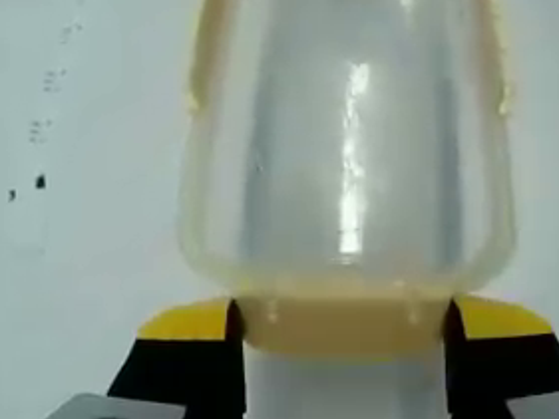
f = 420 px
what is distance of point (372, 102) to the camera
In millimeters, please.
198 mm from the camera.
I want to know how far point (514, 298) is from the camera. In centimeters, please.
The depth is 18.9 cm.
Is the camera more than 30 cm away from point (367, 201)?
no
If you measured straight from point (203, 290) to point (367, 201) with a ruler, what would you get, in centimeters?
About 10.3 cm apart.
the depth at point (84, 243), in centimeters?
About 25.4 cm from the camera.
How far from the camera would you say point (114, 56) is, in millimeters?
Roughly 280 mm from the viewpoint.
